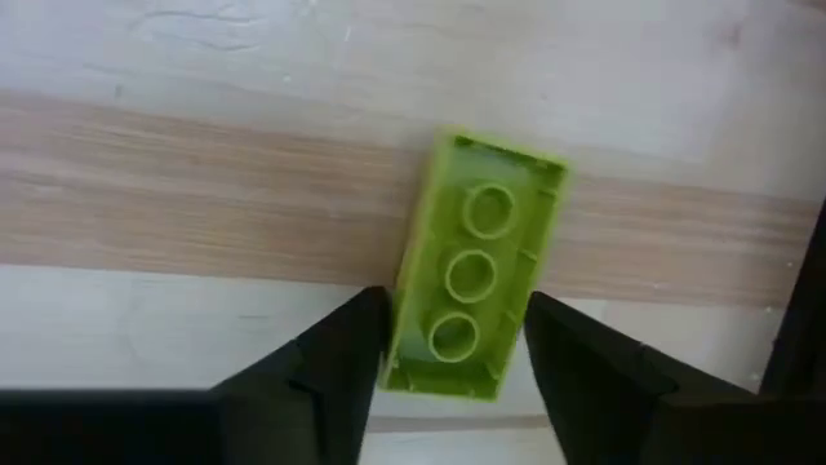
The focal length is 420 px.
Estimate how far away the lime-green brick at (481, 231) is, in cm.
9.5
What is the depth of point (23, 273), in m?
0.086
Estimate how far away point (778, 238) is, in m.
0.125
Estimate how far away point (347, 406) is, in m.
0.074
